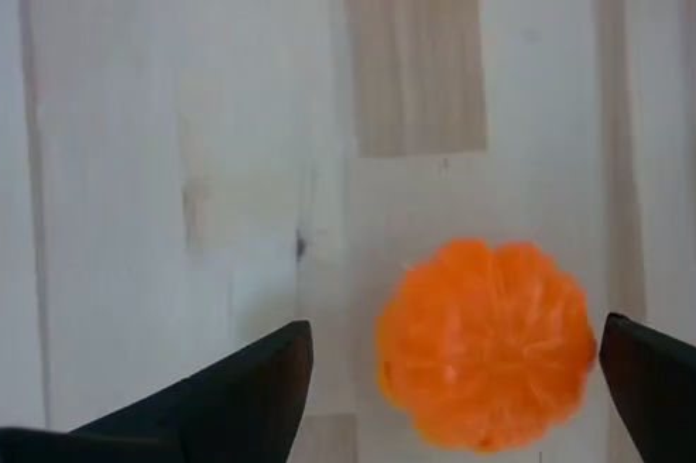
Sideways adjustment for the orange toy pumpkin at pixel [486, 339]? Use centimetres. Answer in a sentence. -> With respect to the gripper tips, the lateral displacement of the orange toy pumpkin at pixel [486, 339] is 0.6 cm right.
